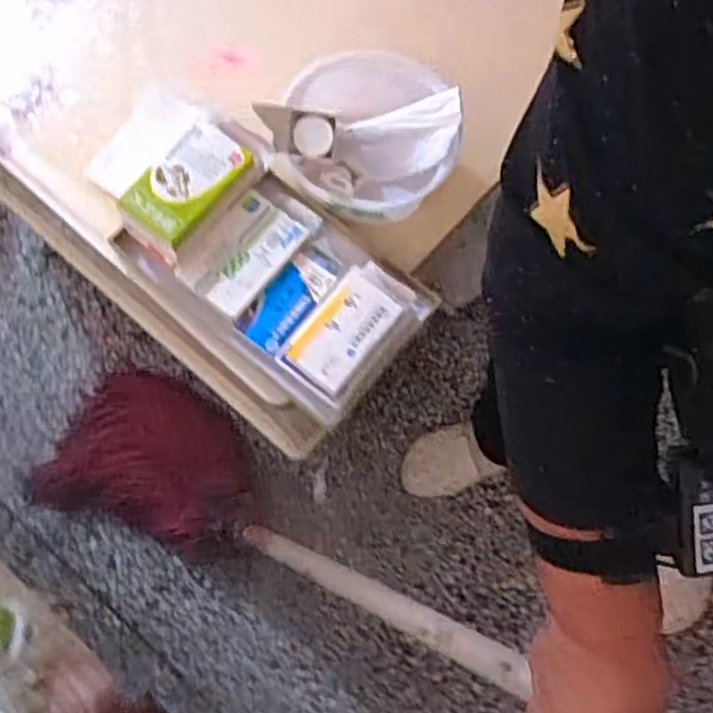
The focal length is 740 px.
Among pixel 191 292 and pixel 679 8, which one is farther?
pixel 191 292

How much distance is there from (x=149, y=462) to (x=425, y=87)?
0.693 metres

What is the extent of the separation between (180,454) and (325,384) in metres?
0.527

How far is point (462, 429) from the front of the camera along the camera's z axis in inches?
45.62

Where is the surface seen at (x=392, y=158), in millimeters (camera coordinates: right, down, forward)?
(38, -210, 778)

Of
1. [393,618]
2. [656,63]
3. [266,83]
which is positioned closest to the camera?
[656,63]

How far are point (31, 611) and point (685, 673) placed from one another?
92.9 cm

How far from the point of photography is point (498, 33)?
0.884 m

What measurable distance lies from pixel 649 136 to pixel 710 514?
0.263 m

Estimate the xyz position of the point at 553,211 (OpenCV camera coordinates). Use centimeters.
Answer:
(8.0, -6.0, 30.4)

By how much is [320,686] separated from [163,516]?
0.339 metres

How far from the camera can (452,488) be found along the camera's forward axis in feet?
3.870

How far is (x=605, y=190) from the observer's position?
27.4cm

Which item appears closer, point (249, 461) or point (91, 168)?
point (91, 168)

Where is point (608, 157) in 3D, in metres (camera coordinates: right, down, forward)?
(0.090, -0.071, 0.264)

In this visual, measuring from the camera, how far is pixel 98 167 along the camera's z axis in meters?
0.799

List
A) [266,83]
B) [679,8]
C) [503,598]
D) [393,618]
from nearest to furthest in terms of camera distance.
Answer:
[679,8], [393,618], [266,83], [503,598]

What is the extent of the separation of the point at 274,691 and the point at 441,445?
43.5 centimetres

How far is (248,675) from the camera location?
109.9cm

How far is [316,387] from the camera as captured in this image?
70.1 cm

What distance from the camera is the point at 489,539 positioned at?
116.8cm

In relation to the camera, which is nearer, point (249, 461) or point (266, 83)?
point (266, 83)

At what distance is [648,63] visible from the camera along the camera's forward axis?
22.6 cm
